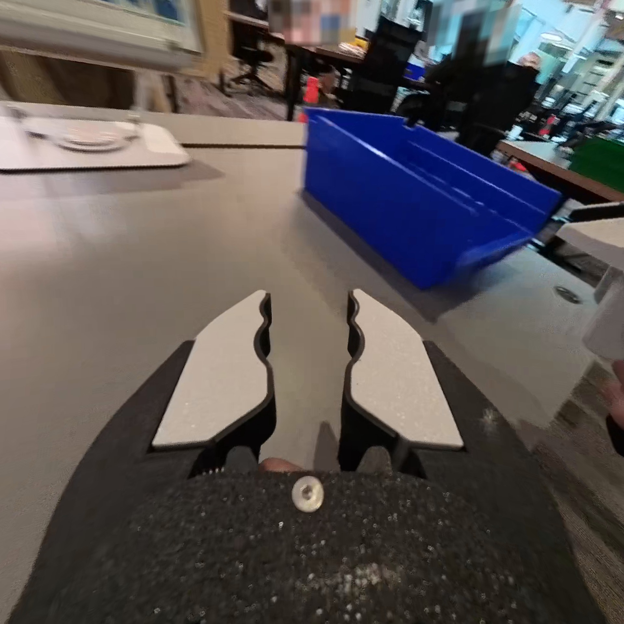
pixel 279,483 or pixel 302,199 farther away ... pixel 302,199
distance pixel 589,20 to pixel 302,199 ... 302 inches
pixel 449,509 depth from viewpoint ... 2 inches
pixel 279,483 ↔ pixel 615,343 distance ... 7 inches
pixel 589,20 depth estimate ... 171 inches
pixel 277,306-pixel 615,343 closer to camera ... pixel 615,343
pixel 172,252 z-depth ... 10 inches
